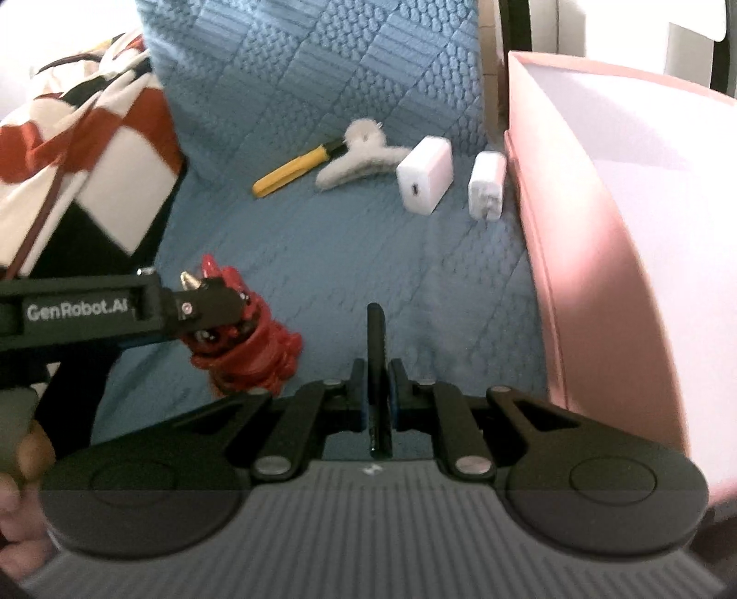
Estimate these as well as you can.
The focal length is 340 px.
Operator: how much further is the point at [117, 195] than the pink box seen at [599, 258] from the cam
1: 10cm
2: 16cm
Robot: 2
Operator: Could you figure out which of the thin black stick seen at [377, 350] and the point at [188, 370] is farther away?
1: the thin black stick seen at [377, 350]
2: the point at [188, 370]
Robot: 2
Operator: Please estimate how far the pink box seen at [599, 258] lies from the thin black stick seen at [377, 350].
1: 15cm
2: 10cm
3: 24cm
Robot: 2
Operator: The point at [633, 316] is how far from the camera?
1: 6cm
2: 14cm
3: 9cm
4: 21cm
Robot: 3
